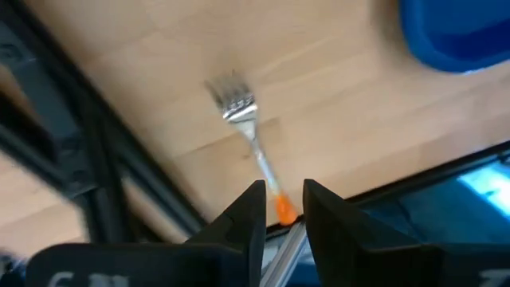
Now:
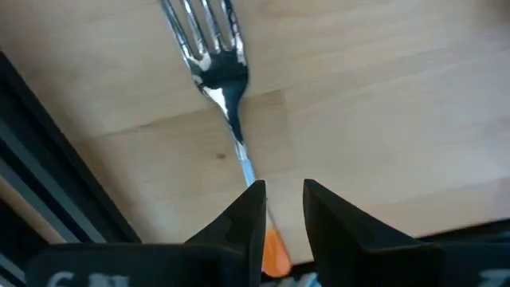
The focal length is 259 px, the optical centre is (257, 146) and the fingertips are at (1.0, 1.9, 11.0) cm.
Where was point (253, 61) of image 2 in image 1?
[259, 106]
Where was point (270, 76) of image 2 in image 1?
[269, 112]
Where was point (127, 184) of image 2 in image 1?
[192, 181]
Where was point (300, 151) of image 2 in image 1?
[294, 147]
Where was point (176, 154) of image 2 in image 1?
[218, 160]
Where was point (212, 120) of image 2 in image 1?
[238, 139]
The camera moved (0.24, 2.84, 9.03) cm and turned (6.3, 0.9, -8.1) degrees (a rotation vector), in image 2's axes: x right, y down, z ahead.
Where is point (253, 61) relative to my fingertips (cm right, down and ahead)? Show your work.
Same point in image 1: (259, 106)
Lens distortion: small
Without the rotation = (259, 106) rotated by (-6.3, -0.9, 8.1) degrees = (258, 135)
Shift in y = 135 - 61 = 74 px
Pixels from centre = 135 - 146 = -11 px
Depth = (focal length * move down - pixels from centre * move ahead) / shift = (259 * 2.84 - (-11) * 9.03) / 74 = (735.56 - (-99.33)) / 74 = 834.89 / 74 = 11.3 cm
Right of the camera = (x - centre x) * depth / focal length = (253 - 257) * 11.3 / 259 = -0.2 cm
Down from the camera = (y - centre y) * depth / focal length = (61 - 146) * 11.3 / 259 = -3.7 cm
Offset = (right, down, depth) - fingertips = (-0.2, -3.7, 11.3) - (1.0, 1.9, 11.0) = (-1.2, -5.6, 0.3) cm
Between the fingers? no
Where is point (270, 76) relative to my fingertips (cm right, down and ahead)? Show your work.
Same point in image 1: (269, 112)
Lens distortion: small
Without the rotation = (269, 112) rotated by (-6.3, -0.9, 8.1) degrees = (267, 142)
Shift in y = 142 - 76 = 66 px
Pixels from centre = 142 - 146 = -4 px
Depth = (focal length * move down - pixels from centre * move ahead) / shift = (259 * 2.84 - (-4) * 9.03) / 66 = (735.56 - (-36.12)) / 66 = 771.68 / 66 = 11.7 cm
Right of the camera = (x - centre x) * depth / focal length = (270 - 257) * 11.7 / 259 = 0.6 cm
Down from the camera = (y - centre y) * depth / focal length = (76 - 146) * 11.7 / 259 = -3.2 cm
Offset = (right, down, depth) - fingertips = (0.6, -3.2, 11.7) - (1.0, 1.9, 11.0) = (-0.4, -5.1, 0.7) cm
Between the fingers? no
